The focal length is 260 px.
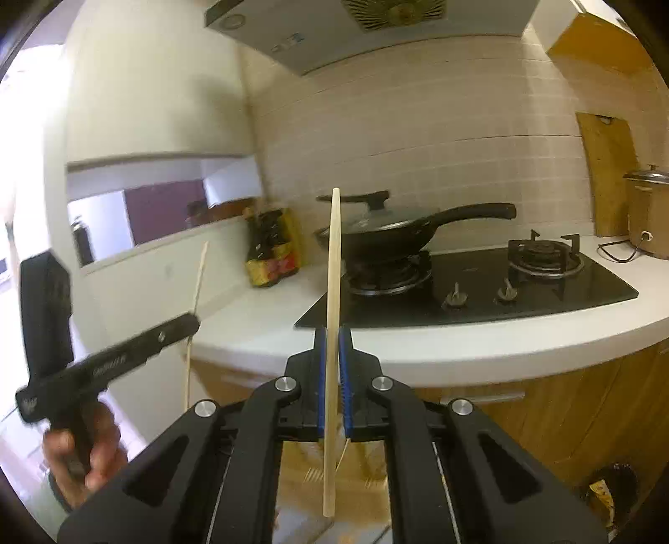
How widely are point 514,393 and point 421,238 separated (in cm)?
35.5

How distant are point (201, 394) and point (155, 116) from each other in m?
0.836

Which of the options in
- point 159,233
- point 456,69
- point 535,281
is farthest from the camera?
point 159,233

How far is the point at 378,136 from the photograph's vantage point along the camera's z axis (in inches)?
31.01

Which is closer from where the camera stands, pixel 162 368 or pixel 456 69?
pixel 162 368

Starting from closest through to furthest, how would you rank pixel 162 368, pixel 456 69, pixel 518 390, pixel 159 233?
pixel 518 390, pixel 162 368, pixel 456 69, pixel 159 233

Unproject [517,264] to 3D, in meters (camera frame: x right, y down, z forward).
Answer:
(0.439, -0.018, 0.496)

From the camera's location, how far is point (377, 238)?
0.495 m

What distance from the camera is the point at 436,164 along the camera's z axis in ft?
2.461

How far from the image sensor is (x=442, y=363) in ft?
1.031

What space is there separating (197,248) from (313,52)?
76.3cm

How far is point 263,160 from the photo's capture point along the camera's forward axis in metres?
0.972

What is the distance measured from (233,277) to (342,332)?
2.558 ft

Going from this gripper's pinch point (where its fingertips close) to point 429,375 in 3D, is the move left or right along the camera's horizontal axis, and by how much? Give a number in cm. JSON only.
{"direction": "right", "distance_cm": 13.7}

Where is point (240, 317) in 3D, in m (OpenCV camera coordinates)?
(-0.242, 0.118, 0.635)

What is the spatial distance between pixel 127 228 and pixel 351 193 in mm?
1819

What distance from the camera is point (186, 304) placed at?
0.633 metres

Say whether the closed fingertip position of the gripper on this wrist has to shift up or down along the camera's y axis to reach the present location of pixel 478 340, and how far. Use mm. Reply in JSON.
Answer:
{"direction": "down", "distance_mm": 63}

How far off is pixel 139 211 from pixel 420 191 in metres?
1.812

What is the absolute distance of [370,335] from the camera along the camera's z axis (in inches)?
16.65

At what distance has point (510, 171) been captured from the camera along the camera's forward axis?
2.149 ft

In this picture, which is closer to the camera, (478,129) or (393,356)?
(393,356)

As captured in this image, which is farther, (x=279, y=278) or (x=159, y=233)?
(x=159, y=233)

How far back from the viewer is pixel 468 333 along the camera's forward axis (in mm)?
348

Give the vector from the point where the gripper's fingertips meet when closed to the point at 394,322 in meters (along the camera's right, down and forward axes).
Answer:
(0.108, 0.051, 0.311)

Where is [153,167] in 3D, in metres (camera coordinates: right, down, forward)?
(-0.585, -0.342, 0.635)

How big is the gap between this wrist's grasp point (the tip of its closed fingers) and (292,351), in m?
0.321
